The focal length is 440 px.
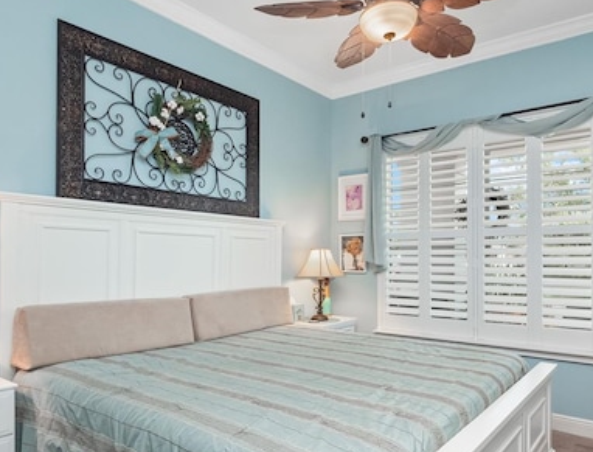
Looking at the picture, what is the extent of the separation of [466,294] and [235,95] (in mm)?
2447

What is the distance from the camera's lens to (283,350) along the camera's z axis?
98.9 inches

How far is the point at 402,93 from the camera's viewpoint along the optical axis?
401 centimetres

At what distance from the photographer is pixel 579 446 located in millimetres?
2610

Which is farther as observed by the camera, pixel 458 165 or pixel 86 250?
pixel 458 165

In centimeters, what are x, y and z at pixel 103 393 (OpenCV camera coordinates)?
(-75, 67, 183)

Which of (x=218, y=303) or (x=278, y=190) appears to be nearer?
(x=218, y=303)

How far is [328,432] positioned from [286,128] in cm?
318

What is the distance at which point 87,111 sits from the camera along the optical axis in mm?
2847

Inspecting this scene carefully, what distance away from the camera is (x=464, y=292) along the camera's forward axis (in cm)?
346

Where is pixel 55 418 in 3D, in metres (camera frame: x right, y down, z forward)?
(-0.99, 0.82, 1.97)

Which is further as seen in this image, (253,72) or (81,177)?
(253,72)

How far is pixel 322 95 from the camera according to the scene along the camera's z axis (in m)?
4.46

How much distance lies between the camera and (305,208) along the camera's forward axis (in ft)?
13.9

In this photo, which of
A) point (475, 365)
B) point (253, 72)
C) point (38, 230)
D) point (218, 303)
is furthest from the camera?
point (253, 72)

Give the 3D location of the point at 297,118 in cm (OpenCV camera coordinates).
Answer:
(4, -98, 419)

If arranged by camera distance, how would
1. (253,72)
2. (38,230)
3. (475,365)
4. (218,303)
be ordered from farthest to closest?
(253,72)
(218,303)
(38,230)
(475,365)

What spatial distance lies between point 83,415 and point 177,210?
1.60m

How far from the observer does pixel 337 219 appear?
14.5 feet

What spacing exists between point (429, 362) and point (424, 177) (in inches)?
82.2

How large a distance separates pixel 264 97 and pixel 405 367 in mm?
2691

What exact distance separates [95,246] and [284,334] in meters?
1.28

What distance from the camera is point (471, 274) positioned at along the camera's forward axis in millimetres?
3423
